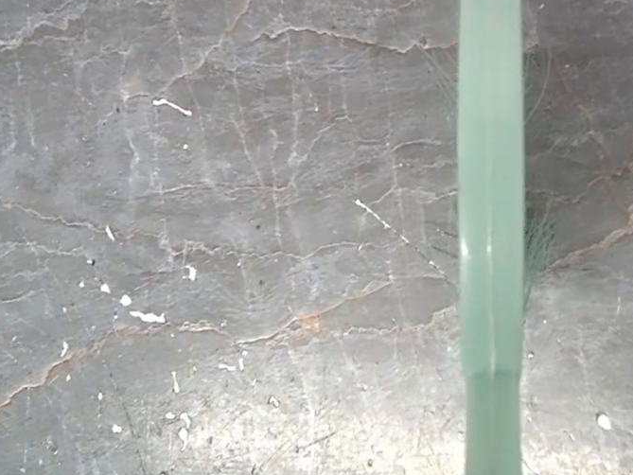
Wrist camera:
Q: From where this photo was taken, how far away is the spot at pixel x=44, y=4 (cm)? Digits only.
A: 27.1
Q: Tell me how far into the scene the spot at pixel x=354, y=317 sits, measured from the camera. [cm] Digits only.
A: 23.9
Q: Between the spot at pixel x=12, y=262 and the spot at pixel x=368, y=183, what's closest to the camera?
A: spot at pixel x=368, y=183
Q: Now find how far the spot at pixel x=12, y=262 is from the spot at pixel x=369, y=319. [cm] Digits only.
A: 14.1
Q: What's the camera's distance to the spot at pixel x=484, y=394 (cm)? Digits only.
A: 8.3
